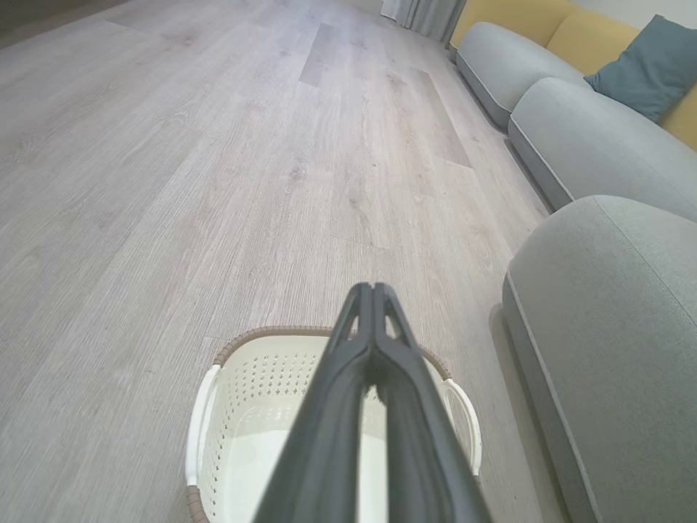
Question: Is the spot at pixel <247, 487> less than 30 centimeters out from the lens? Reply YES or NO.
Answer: NO

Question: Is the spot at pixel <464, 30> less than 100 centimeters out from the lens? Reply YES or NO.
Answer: NO

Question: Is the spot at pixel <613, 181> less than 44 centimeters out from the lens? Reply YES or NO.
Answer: NO

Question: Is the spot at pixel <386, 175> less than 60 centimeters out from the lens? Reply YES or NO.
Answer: NO

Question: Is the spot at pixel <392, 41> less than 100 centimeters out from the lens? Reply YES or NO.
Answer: NO

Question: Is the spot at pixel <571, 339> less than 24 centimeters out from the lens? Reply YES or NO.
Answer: NO

